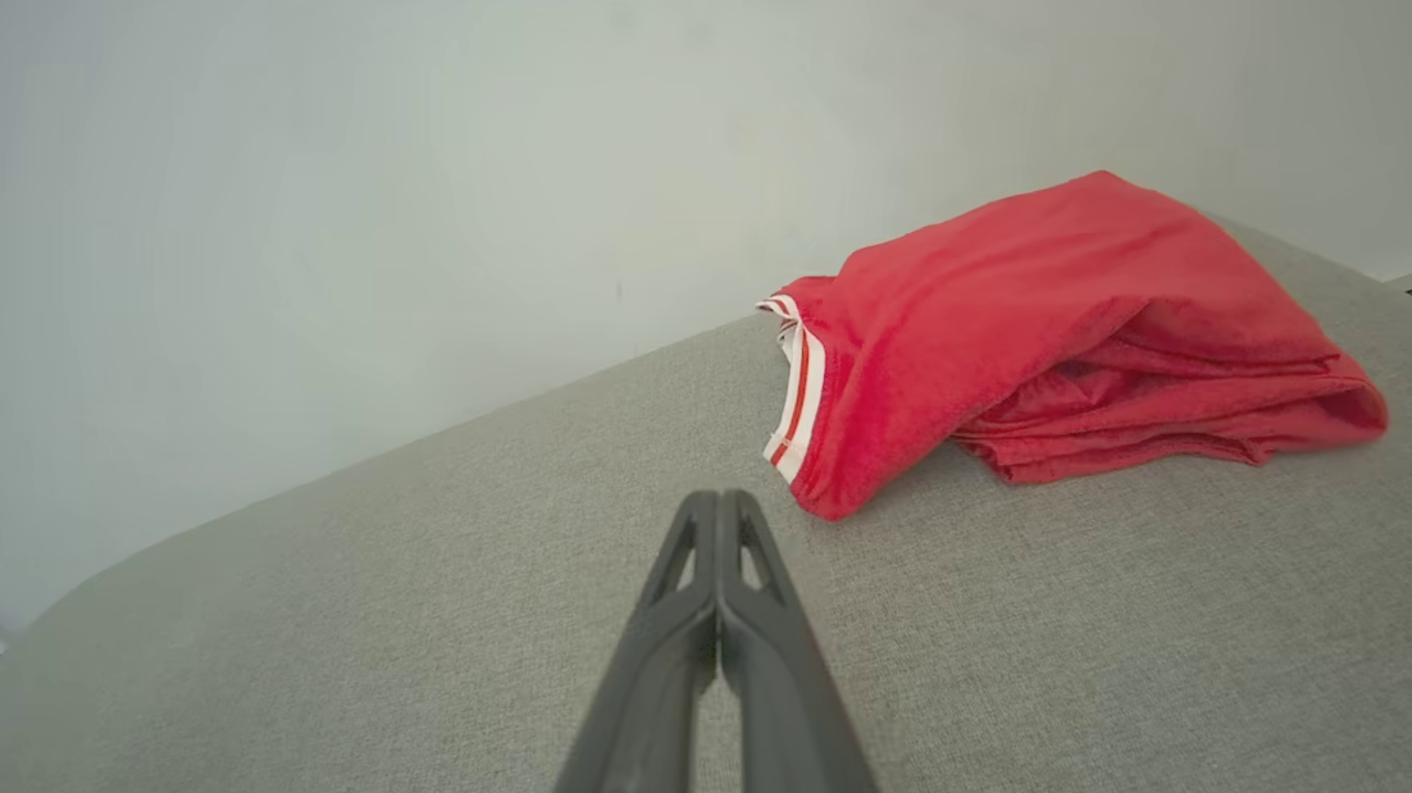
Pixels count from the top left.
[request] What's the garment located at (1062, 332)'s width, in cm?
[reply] Roughly 19.1 cm
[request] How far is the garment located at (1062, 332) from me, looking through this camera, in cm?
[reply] Roughly 22.0 cm
